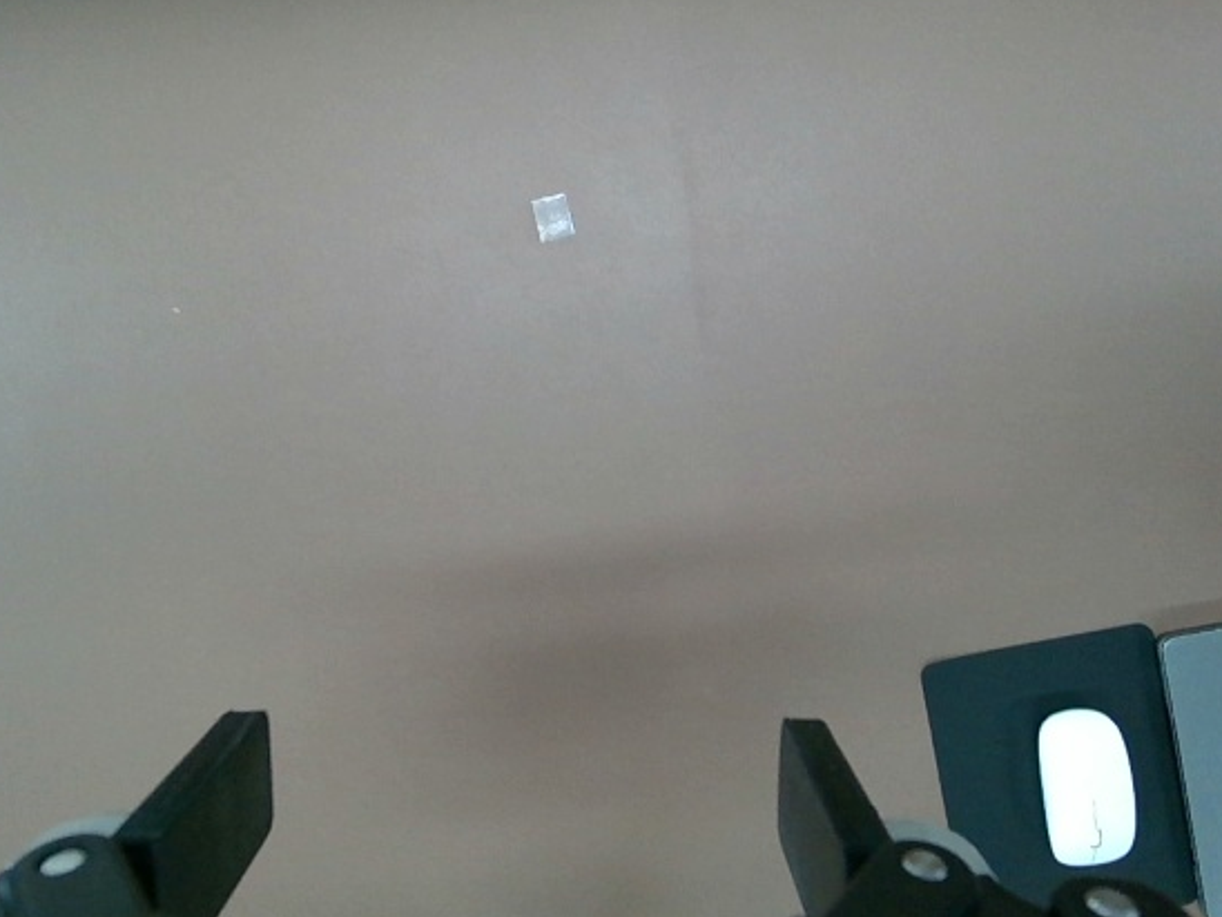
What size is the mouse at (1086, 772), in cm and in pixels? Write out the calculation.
Real size ≈ 11.3 cm
Edge pixels: (1079, 707), (1096, 865)
Size in the image = √((1096 − 1079)² + (865 − 707)²) = 159 px
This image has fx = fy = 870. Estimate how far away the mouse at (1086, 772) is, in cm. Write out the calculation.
Depth = focal length × real size / size in the image = 870 × 11.3 / 159 = 61.8 cm
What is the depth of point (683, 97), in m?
0.589
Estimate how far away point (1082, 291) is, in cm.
58.3
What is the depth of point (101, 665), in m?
0.641
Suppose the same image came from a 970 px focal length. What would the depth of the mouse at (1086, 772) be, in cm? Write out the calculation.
Depth = focal length × real size / size in the image = 970 × 11.3 / 159 = 68.9 cm
